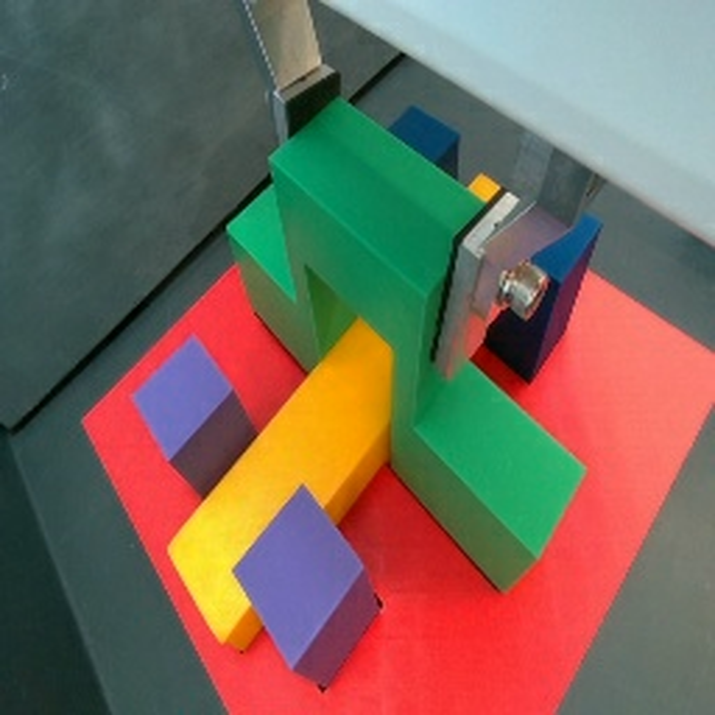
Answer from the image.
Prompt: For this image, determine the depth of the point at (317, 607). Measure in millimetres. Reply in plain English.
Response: 129 mm or so.

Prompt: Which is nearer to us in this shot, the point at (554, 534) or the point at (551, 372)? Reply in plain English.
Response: Pretty sure it's the point at (554, 534).

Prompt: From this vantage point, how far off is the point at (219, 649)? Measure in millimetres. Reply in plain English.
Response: It's 178 mm away.

